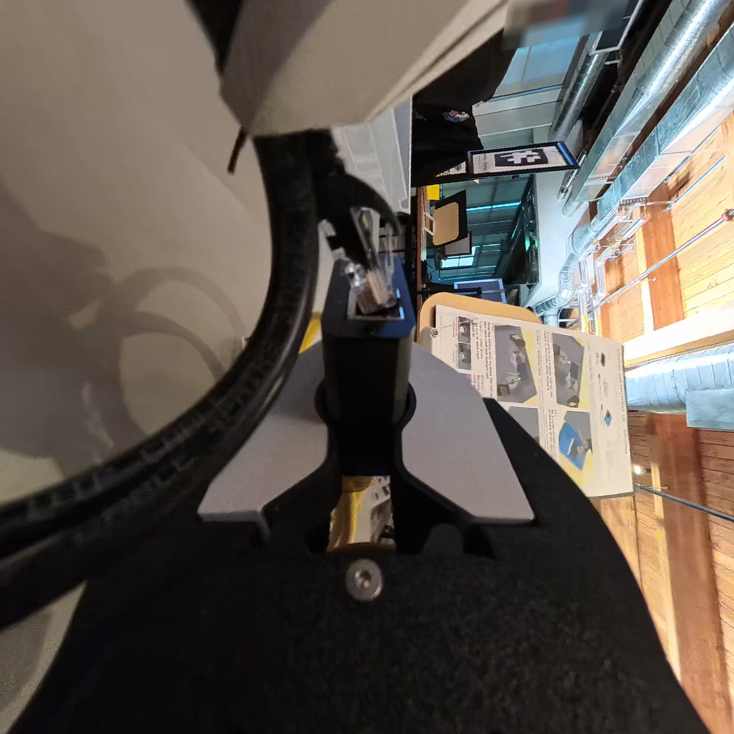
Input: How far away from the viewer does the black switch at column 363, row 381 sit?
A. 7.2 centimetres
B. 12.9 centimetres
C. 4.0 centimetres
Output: A
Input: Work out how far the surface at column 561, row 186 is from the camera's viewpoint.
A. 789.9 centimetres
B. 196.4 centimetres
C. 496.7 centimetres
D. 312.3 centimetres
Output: C
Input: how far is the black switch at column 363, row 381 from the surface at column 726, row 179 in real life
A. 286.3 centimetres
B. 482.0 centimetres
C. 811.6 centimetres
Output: B
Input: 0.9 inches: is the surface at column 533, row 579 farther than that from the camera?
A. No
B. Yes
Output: B
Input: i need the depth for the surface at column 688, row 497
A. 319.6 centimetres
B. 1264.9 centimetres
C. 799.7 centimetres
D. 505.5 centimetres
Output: A
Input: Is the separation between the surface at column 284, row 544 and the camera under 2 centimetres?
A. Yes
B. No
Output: B
